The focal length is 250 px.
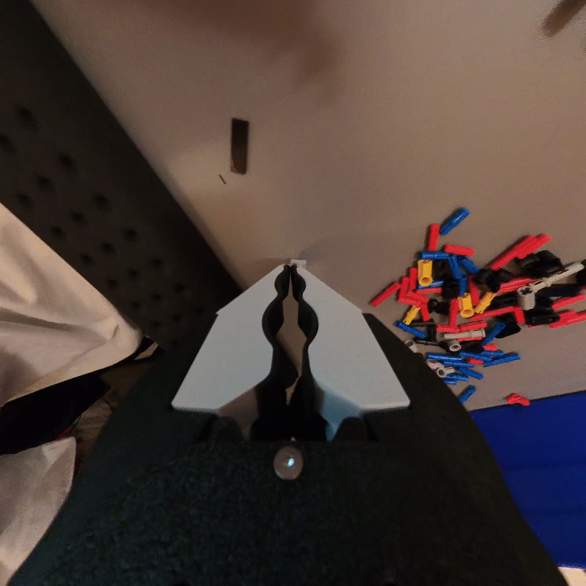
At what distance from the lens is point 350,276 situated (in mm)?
167

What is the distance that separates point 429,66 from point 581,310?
0.565ft

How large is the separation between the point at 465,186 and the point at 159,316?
21.4 cm

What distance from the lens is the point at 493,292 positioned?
0.473 ft

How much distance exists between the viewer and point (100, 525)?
0.136 feet

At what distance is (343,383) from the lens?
0.069 meters

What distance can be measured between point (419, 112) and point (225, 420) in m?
0.142

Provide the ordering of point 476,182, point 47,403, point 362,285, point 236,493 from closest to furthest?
point 236,493 → point 476,182 → point 362,285 → point 47,403

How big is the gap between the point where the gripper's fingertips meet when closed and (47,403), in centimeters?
48.9

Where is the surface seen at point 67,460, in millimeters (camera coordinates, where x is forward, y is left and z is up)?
(240, 220, -163)

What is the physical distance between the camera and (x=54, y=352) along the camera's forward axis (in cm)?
24.6

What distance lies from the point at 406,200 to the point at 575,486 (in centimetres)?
21.9

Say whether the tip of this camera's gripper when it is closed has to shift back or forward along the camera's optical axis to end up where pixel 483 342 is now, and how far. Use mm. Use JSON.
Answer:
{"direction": "forward", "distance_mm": 24}

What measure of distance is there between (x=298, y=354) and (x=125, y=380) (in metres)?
0.279

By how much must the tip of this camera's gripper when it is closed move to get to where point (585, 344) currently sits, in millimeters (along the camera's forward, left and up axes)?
(18, -203, -50)

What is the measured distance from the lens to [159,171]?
0.143 metres

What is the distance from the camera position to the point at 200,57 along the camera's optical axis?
109 millimetres

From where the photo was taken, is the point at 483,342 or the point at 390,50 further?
the point at 483,342

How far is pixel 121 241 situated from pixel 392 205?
0.162 m

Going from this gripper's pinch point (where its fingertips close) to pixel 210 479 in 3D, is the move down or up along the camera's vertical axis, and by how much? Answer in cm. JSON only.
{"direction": "down", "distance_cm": 5.1}

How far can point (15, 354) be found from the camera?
0.736 ft

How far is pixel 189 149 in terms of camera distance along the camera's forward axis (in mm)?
133

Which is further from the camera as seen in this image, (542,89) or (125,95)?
(125,95)

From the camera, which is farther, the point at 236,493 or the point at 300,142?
the point at 300,142

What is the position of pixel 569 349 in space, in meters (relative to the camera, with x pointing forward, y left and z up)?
(0.175, -0.196, -0.040)

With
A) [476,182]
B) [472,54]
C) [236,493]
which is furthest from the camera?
[476,182]

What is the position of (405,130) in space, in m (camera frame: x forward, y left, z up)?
(0.114, -0.052, 0.076)
